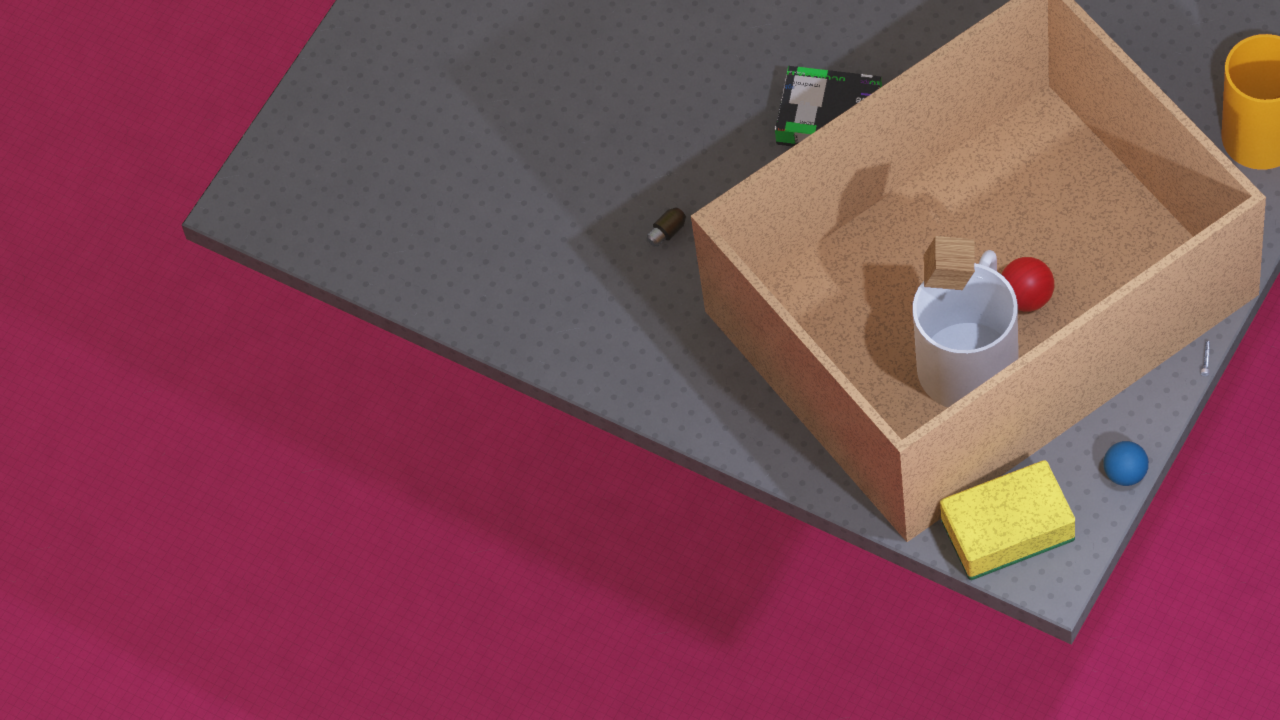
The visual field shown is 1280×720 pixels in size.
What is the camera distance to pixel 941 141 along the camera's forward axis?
4028 mm

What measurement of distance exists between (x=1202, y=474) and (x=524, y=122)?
3.693 feet

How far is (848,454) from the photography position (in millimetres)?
3866

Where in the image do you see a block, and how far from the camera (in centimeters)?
[949,263], 382.5 centimeters

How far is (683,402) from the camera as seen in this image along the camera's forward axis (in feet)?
12.98

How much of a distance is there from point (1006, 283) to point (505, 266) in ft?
1.58

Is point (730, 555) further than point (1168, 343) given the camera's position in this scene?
Yes

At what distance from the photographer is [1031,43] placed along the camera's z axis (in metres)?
4.00

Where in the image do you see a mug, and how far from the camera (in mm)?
[965, 333], 3958 mm

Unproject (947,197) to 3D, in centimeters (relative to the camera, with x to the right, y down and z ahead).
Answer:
(28.2, -14.9, 403.3)

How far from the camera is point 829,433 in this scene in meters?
3.88

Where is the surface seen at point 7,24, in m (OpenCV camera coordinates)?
(-0.767, -0.407, 5.332)

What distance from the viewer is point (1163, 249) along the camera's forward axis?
3987 millimetres

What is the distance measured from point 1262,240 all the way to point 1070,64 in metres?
0.26

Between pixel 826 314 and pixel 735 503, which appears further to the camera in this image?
pixel 735 503

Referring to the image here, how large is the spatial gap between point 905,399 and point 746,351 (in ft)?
0.49

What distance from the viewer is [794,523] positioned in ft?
16.11

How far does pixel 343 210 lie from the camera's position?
4.09 m

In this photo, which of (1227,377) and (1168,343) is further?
(1227,377)
